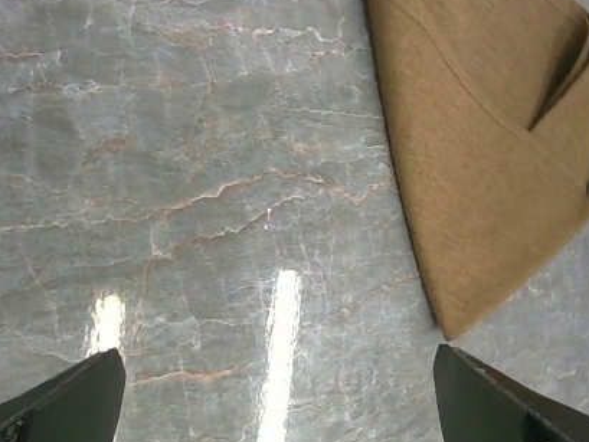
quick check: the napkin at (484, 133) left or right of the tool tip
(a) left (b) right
b
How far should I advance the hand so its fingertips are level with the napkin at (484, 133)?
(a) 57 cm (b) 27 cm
b
